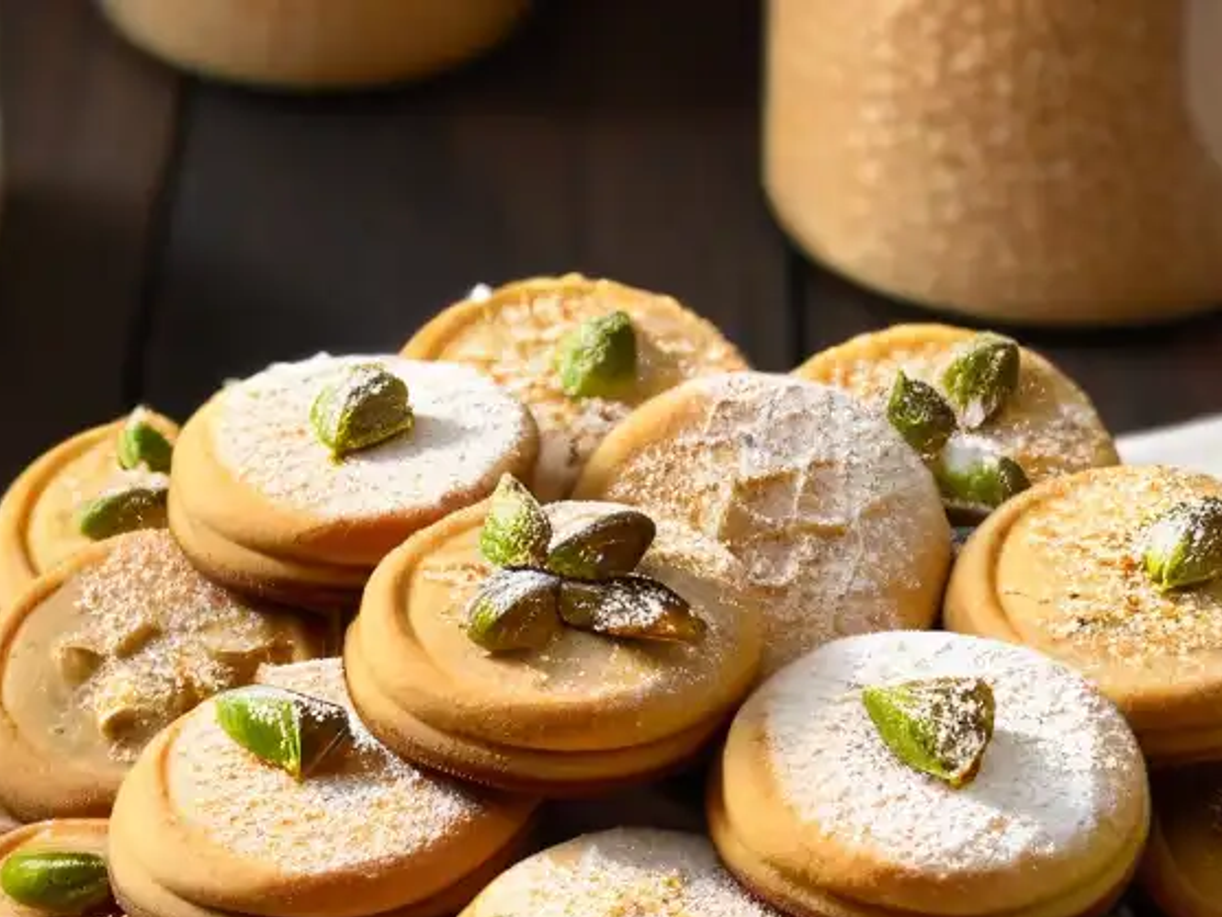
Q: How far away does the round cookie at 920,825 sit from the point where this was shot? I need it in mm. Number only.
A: 614
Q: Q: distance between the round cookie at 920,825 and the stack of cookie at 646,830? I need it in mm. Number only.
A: 41
